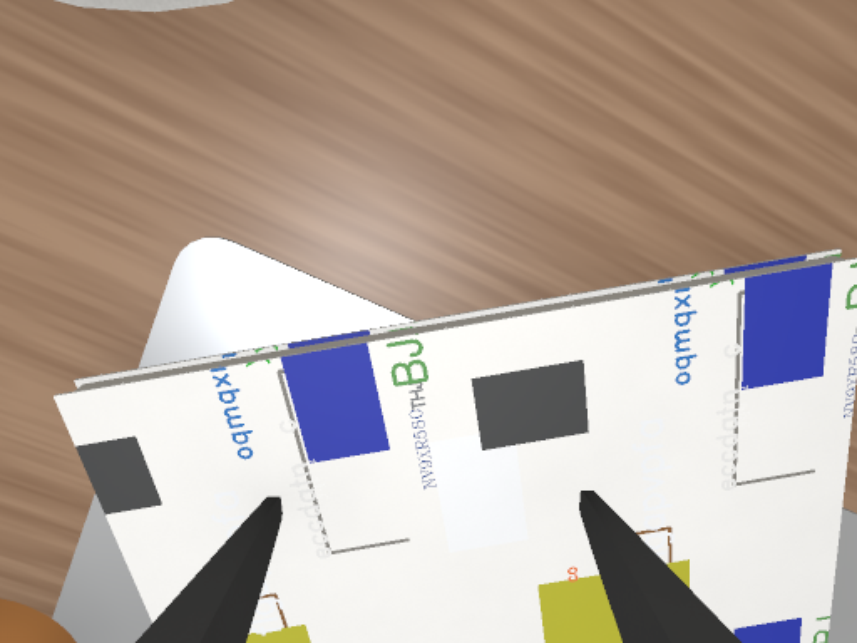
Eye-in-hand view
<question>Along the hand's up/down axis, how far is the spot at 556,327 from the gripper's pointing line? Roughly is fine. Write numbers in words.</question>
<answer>Up two inches.</answer>
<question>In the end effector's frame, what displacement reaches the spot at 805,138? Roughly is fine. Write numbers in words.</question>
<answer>Right four inches / up four inches / forward one inch.</answer>
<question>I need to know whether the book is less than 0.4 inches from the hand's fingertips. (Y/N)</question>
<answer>N.</answer>
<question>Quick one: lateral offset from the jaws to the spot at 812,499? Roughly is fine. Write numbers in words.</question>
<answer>Right five inches.</answer>
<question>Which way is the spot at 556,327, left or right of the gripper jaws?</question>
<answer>Right.</answer>
